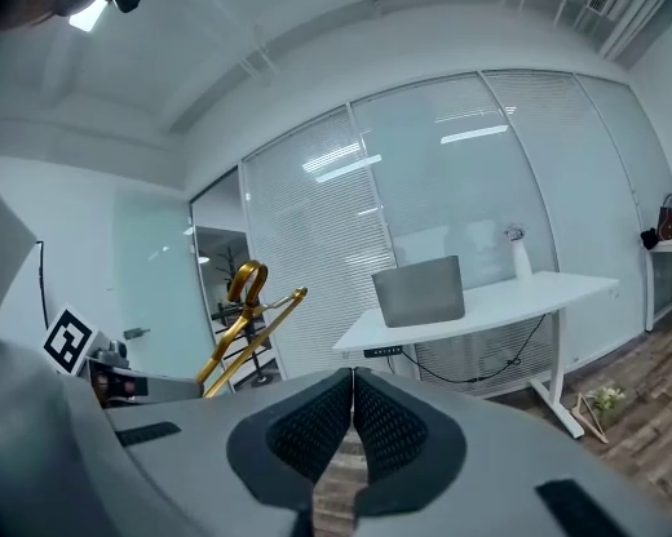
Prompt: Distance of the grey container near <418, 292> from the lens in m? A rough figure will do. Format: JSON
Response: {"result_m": 0.68}

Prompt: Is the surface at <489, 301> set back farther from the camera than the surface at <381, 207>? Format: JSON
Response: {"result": false}

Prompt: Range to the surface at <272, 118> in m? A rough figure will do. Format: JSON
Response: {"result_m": 1.50}

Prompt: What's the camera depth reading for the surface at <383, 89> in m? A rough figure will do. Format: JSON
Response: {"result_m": 1.15}

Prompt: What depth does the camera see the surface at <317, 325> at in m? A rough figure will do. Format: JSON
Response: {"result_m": 1.41}

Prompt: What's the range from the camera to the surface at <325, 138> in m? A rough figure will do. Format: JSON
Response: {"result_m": 1.35}

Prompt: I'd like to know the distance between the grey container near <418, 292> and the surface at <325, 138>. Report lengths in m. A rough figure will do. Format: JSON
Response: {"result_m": 1.35}

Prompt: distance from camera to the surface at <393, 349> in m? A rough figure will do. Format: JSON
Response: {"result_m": 0.61}

